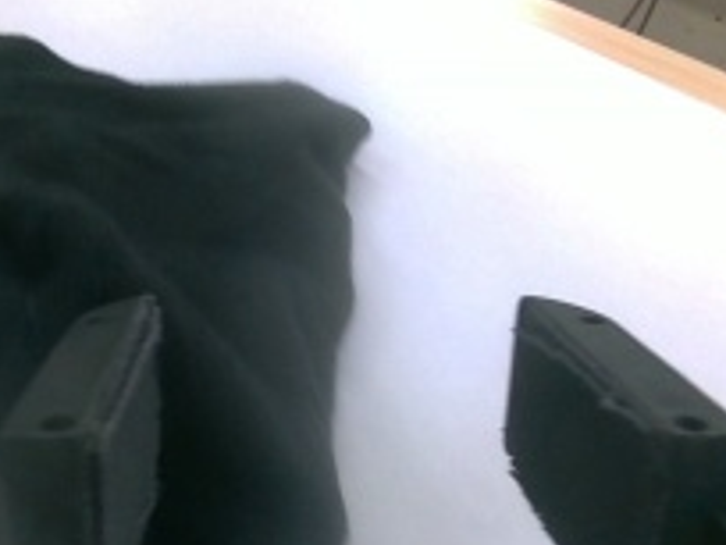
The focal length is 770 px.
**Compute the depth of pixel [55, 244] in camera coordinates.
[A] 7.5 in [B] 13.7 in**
A

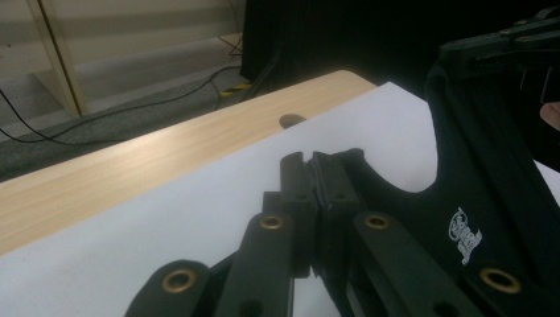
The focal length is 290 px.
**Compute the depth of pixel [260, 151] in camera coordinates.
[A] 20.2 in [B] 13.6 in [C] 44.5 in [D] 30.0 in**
B

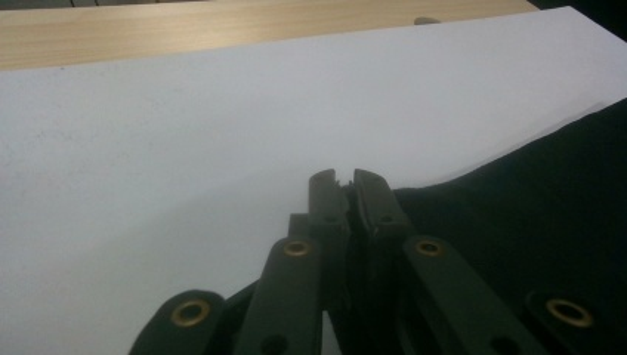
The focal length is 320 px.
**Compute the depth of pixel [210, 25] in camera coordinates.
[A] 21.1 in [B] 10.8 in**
B

